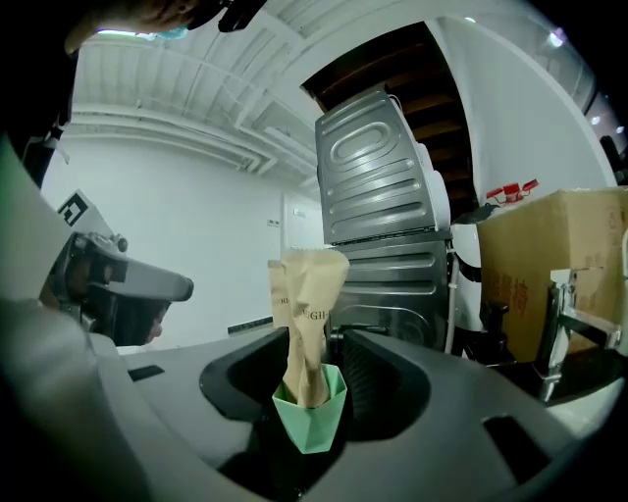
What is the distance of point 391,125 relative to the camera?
0.48 meters

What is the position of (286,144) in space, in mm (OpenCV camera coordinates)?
(-363, -1361, 1587)

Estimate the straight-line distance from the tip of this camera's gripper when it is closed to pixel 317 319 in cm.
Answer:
3.1

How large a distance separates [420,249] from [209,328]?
2135mm

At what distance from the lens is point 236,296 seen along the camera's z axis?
175.7cm

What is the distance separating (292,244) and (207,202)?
1.40m

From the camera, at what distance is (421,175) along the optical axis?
1.395 feet

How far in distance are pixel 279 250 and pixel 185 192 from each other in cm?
148.0

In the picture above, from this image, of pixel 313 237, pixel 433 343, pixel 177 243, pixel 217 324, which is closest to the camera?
pixel 433 343

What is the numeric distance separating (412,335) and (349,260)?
14.85 inches

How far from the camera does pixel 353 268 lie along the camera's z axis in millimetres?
596

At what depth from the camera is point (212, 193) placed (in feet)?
5.14

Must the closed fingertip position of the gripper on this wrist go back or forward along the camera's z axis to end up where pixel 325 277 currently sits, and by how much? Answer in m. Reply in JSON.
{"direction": "back", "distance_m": 0.025}

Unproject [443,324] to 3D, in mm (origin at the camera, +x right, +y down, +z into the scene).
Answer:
(421, 233, 370)

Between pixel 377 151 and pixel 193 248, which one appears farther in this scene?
pixel 193 248

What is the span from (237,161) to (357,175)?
73.73 inches

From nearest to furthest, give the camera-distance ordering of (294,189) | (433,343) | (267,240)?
(433,343) → (267,240) → (294,189)

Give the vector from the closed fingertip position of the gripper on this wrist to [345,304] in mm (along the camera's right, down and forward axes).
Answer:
(140, 167, 508)

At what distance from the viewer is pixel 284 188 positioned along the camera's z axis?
7.712ft

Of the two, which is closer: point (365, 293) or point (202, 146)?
point (365, 293)

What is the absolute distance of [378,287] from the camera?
0.53 m

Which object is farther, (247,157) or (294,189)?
(294,189)

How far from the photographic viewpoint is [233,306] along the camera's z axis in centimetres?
170.5

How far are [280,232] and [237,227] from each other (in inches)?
26.10

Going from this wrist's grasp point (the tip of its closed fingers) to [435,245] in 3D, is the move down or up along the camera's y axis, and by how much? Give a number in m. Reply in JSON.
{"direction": "up", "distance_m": 0.079}

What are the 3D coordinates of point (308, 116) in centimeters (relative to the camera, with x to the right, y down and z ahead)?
(-7.0, -145.9, 123.6)

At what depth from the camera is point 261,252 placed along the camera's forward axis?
2.04m
